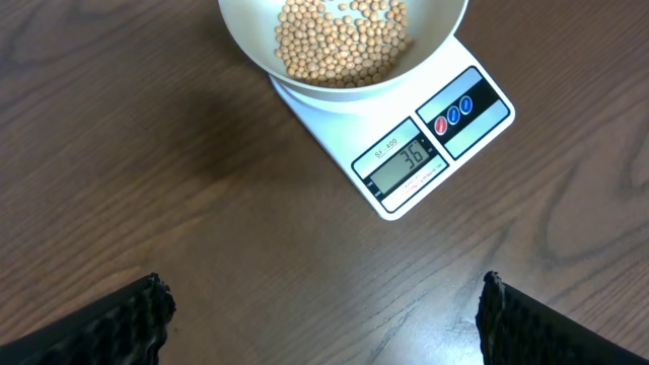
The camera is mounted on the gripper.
Is the blue MODE button near column 464, row 101 to the gripper's left or to its right?
A. left
B. right
B
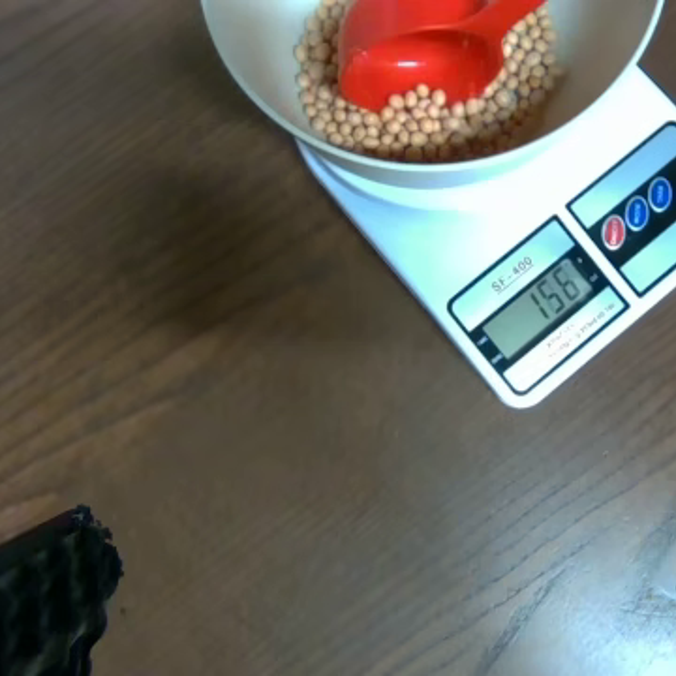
Is the white bowl near column 271, row 29 to the gripper's left or to its right?
A. right
B. left
B
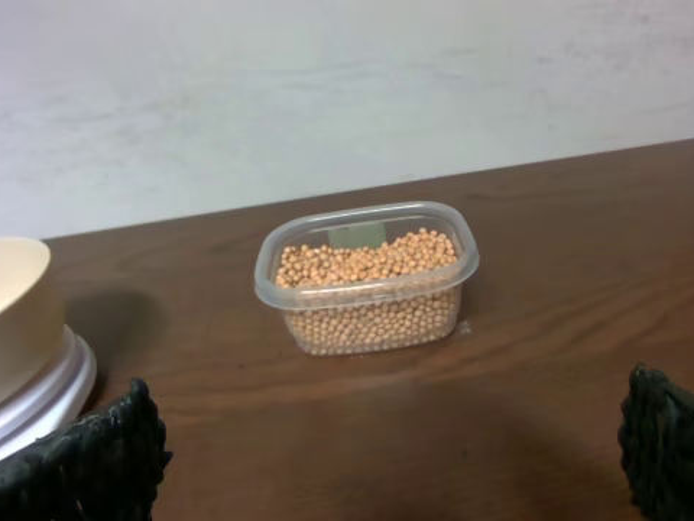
Is the bowl near column 5, row 319 to the gripper's left or to its right?
A. right
B. left
B
